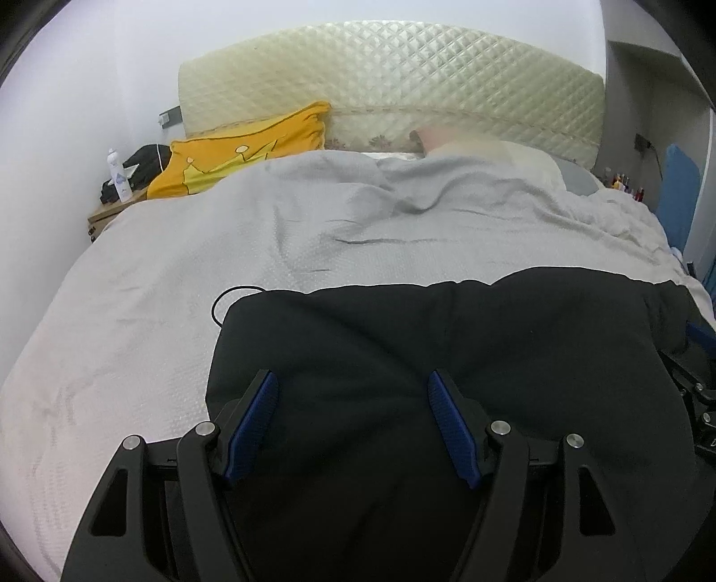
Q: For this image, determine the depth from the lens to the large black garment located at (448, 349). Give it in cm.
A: 12.8 centimeters.
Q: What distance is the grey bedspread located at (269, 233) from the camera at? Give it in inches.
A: 15.1 inches.
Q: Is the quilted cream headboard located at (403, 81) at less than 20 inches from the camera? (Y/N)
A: N.
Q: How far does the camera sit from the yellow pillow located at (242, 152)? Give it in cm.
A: 71.5 centimeters.
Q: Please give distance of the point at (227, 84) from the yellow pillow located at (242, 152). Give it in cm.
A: 36.9 centimeters.
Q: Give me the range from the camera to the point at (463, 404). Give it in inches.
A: 3.5 inches.
